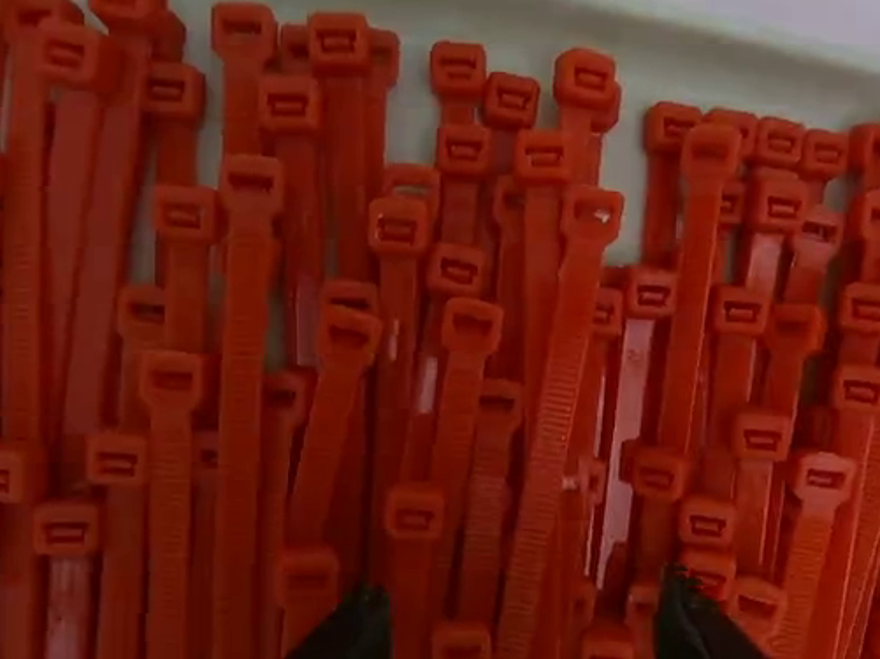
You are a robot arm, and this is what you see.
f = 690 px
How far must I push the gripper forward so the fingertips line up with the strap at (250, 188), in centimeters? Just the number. 3.5
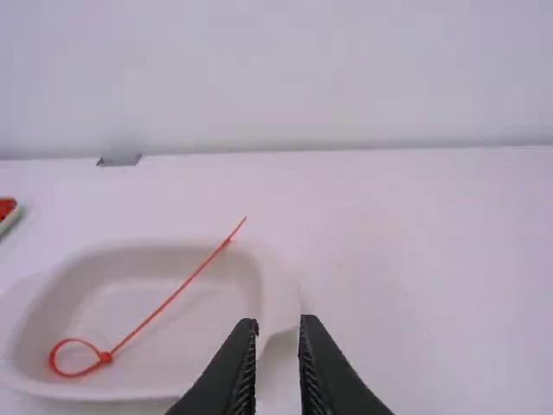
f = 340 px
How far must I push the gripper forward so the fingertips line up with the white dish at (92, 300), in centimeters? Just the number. 17.4
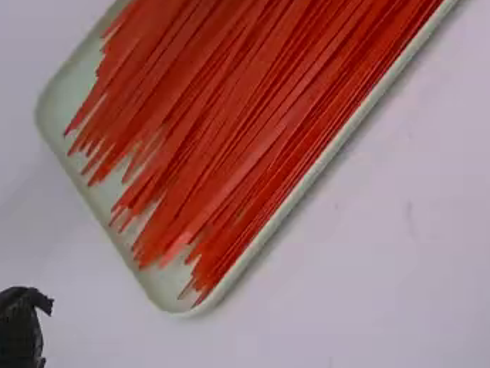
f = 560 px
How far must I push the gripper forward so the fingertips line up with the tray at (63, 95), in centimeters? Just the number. 34.2
